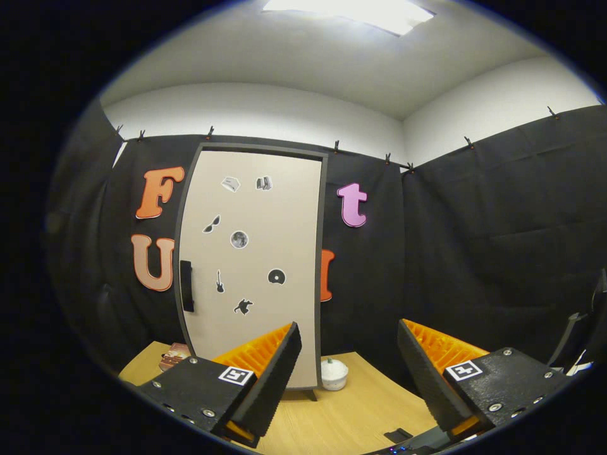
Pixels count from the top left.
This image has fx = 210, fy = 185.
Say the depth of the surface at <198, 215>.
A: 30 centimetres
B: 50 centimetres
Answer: B
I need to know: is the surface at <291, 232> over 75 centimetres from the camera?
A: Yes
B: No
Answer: B
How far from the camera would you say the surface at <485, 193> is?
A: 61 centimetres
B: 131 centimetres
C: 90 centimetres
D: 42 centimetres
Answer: A
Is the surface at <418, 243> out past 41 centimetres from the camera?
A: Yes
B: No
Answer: A
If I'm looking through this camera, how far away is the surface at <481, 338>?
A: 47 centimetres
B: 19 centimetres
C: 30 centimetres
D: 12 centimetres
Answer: A
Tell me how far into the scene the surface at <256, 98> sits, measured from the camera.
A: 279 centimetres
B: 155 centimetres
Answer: B
